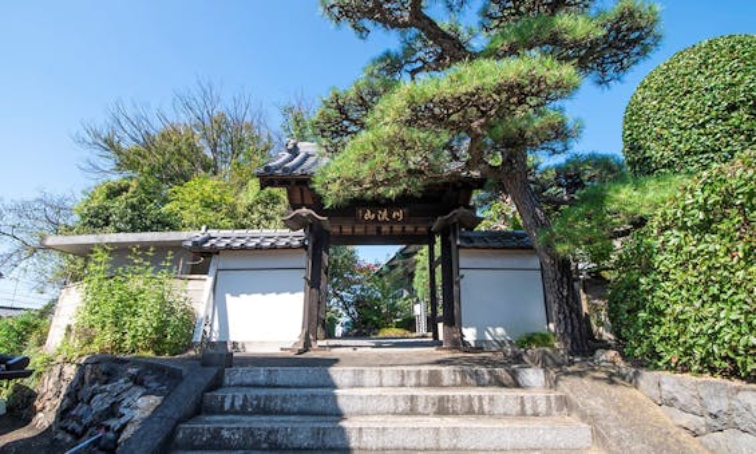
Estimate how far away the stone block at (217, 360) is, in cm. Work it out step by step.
Edges: (200, 359), (233, 359)
Real size ≈ 37.3 cm
Apparent size = 233 - 200 = 33 px
Focal length ≈ 380 px
Depth = focal length * real size / apparent size = 380 * 37.3 / 33 = 429.5 cm
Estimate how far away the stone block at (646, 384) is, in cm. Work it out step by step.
Edges: (653, 371), (654, 402)
Real size ≈ 26.7 cm
Apparent size = sqrt((654 - 653)^2 + (402 - 371)^2) = 31 px
Depth = focal length * real size / apparent size = 380 * 26.7 / 31 = 327.3 cm
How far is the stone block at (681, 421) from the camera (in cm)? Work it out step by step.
Edges: (663, 411), (707, 426)
Real size ≈ 35.6 cm
Apparent size = sqrt((707 - 663)^2 + (426 - 411)^2) = 46 px
Depth = focal length * real size / apparent size = 380 * 35.6 / 46 = 294.1 cm
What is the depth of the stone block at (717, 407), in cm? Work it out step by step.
Edges: (715, 379), (715, 430)
Real size ≈ 36.0 cm
Apparent size = 430 - 379 = 51 px
Depth = focal length * real size / apparent size = 380 * 36.0 / 51 = 268.2 cm
